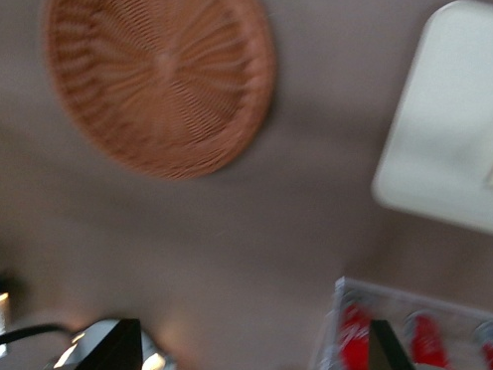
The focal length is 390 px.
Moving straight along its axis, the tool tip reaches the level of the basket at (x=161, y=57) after 38cm.
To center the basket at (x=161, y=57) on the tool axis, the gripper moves 15cm to the left and 18cm up.
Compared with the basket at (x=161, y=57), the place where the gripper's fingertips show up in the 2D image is lower.
